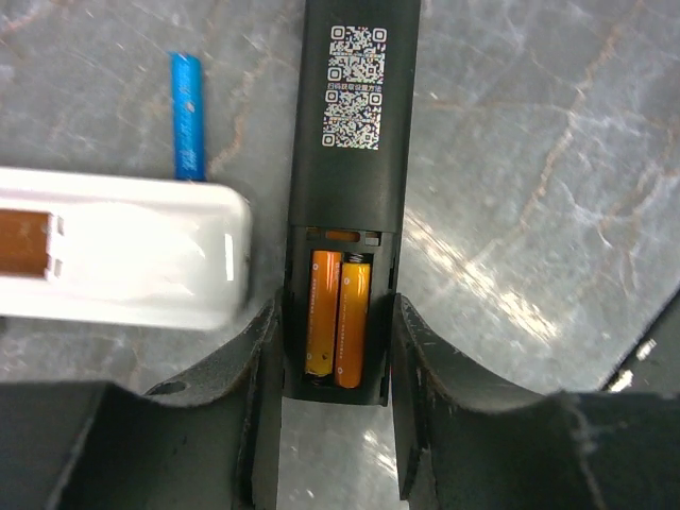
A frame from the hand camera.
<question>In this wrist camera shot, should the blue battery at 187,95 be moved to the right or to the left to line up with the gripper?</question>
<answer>right</answer>
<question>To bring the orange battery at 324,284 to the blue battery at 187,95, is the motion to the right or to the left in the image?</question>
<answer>left</answer>
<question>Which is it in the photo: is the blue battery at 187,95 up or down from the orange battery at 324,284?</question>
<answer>up</answer>
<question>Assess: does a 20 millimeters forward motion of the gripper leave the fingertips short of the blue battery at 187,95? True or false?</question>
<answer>true</answer>
